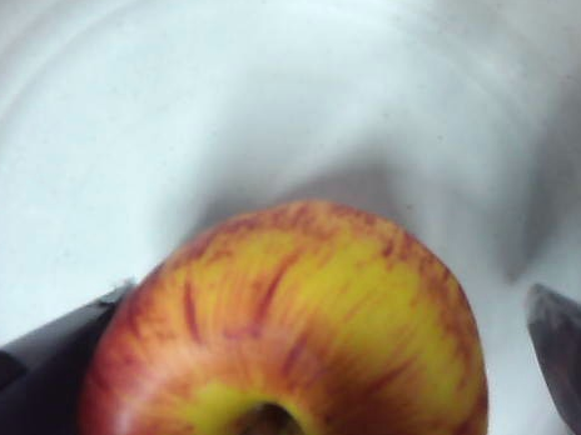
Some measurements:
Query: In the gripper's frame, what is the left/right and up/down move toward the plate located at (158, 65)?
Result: 4.3 cm to the left and 5.2 cm up.
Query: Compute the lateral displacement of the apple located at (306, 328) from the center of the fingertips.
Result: 0.4 cm to the left, more or less.
